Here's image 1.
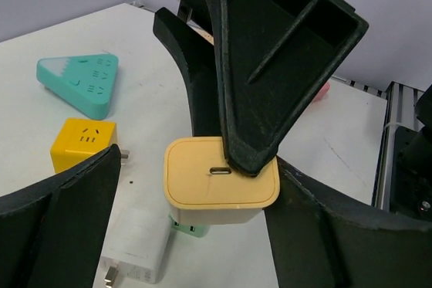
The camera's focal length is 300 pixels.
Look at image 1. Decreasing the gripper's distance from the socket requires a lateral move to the left.
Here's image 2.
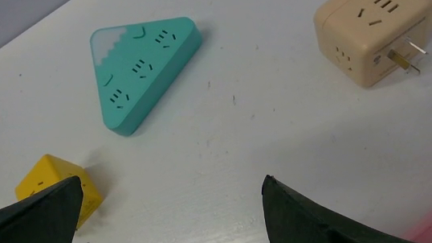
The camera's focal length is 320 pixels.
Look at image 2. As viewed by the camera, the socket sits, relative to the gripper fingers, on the left.
